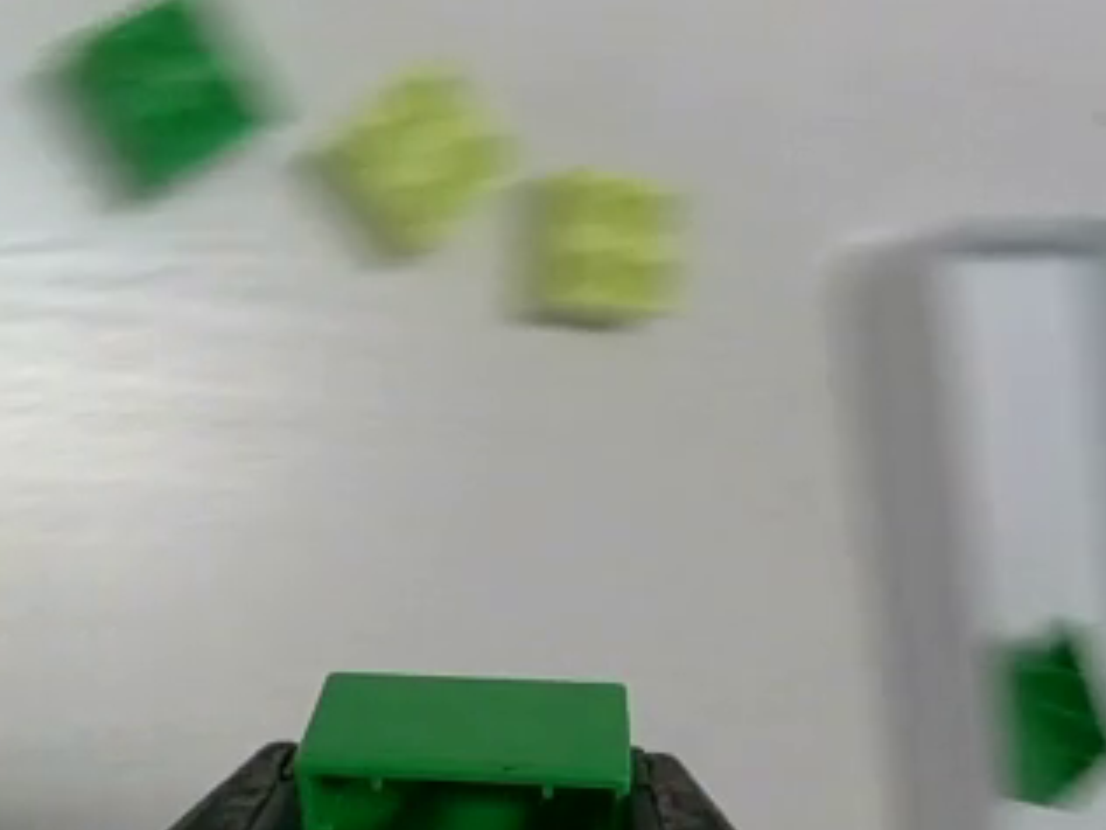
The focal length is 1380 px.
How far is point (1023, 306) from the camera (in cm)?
42.0
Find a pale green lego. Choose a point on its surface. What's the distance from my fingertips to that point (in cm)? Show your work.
Where the fingertips would meet: pixel (470, 781), depth ≈ 14.9 cm
Pale green lego: pixel (418, 159), depth ≈ 30.0 cm
Ahead = object depth - fingertip depth = 30.0 - 14.9 = 15.1 cm
Right of the fingertips ≈ -1.7 cm
Down from the fingertips ≈ -11.9 cm
Straight-line distance = √(ahead² + right² + down²) = √(15.1² + (-1.7)² + (-11.9)²) = 19.3 cm
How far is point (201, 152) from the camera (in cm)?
28.3
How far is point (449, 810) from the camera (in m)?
0.13
